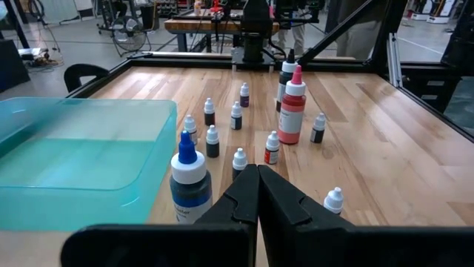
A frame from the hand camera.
Query: Toward the blue-capped bottle at (x=189, y=181) in the image: is the red-topped bottle at (x=293, y=100) moved up or down?
Result: down
Query: Getting the blue-capped bottle at (x=189, y=181) to the white cap at (x=335, y=199) means moving it which way on screen, right or left?
Result: right
Query: To bring the white cap at (x=335, y=199) over to the red-topped bottle at (x=293, y=100), does the robot need to move it down or up in the image?
Result: up
Query: With the camera as the reference point, is the red-topped bottle at (x=293, y=100) closer or farther than the white cap at (x=335, y=199)?
Result: farther
